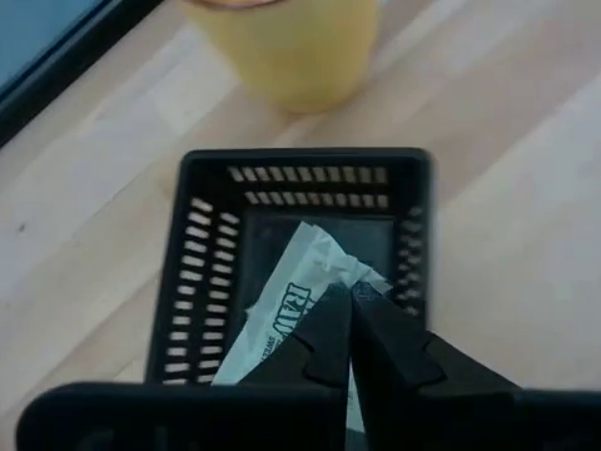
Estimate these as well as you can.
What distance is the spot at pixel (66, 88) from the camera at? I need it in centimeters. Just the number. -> 29.0
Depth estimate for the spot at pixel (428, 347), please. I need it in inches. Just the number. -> 2.7
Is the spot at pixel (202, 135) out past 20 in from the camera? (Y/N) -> N
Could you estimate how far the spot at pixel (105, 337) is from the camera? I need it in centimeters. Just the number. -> 23.8
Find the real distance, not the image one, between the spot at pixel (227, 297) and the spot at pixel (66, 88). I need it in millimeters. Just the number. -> 202
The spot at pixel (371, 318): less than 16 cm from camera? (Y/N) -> Y
